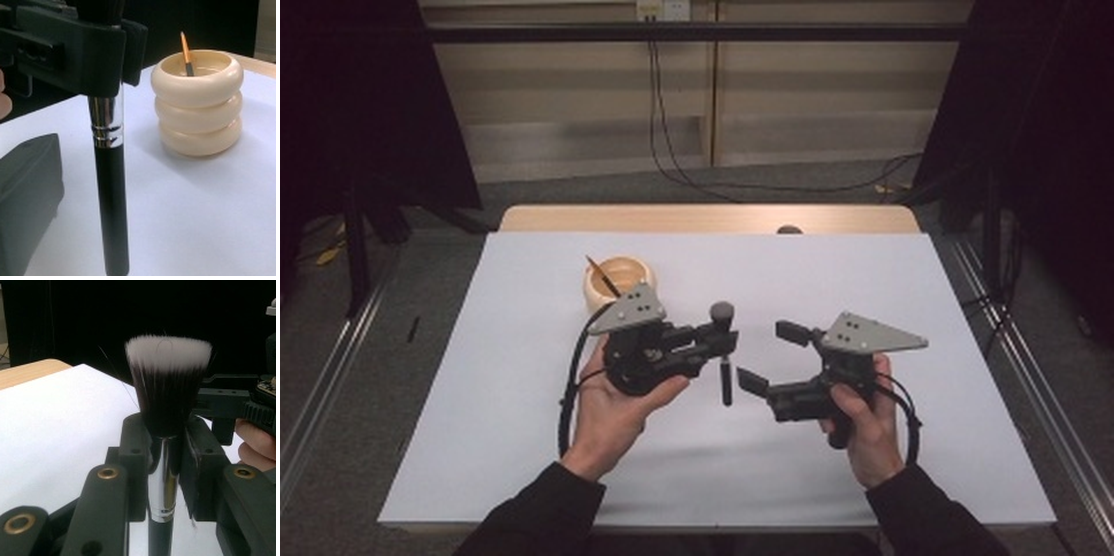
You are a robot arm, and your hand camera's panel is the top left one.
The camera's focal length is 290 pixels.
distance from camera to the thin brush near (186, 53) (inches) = 14
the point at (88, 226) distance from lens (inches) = 11
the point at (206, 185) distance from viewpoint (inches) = 12
